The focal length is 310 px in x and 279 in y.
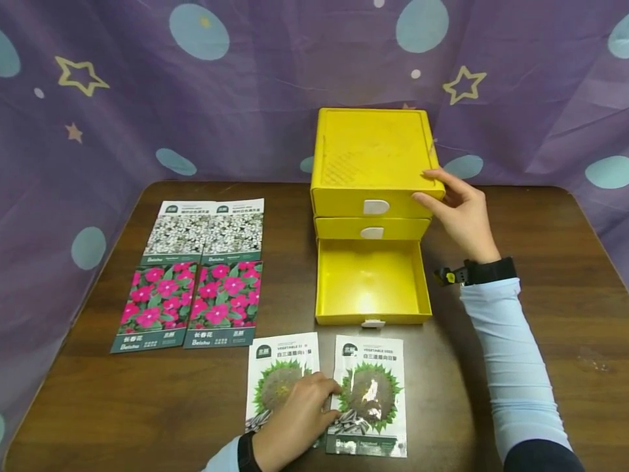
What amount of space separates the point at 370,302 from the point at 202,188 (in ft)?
1.593

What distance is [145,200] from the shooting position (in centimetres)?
72.6

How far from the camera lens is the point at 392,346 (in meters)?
0.495

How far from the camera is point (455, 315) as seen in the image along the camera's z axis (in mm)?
530

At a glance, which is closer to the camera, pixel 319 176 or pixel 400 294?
pixel 319 176

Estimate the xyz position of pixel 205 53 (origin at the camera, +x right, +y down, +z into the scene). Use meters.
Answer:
(-0.152, -0.285, 0.453)

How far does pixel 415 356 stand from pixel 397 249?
216 mm

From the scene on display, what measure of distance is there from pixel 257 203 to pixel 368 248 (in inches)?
10.88

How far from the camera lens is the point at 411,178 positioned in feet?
1.405

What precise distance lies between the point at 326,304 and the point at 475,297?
0.842ft

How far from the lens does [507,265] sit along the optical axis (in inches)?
14.41

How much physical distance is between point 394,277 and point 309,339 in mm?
195

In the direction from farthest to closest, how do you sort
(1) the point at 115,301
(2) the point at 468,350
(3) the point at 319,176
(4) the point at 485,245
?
1. (1) the point at 115,301
2. (2) the point at 468,350
3. (3) the point at 319,176
4. (4) the point at 485,245

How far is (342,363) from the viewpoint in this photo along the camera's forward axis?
0.484 metres

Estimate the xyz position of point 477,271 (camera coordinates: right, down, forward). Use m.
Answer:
(0.207, 0.051, 0.370)

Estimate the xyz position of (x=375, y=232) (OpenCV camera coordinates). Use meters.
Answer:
(0.102, -0.007, 0.501)

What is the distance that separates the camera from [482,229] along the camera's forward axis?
0.382 m

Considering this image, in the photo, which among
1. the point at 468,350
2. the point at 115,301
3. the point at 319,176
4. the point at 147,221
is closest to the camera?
the point at 319,176

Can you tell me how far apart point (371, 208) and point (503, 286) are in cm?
20.7

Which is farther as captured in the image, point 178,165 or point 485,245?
point 178,165

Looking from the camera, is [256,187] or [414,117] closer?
[414,117]

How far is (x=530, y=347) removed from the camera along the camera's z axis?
1.167ft

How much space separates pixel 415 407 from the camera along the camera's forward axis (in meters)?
0.444
